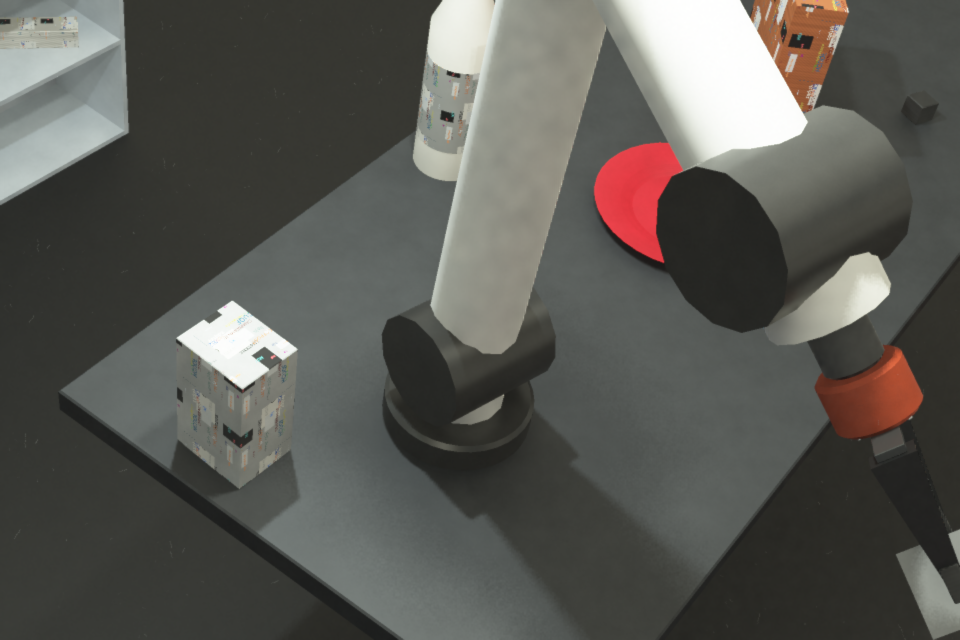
[request] How much distance lies between pixel (815, 501) and the box @ (235, 393), point to point?
[reply] 4.6 ft
[request] Say which is nearer to the lens: pixel (697, 72) or the box @ (235, 393).
[reply] pixel (697, 72)
[request] need distance pixel (190, 514) to pixel (425, 291)
[reply] 2.7 ft
[request] Depth reading at pixel (463, 366)?
[reply] 4.4 ft
[request] Let me know the depth of pixel (425, 291).
[reply] 5.2 ft
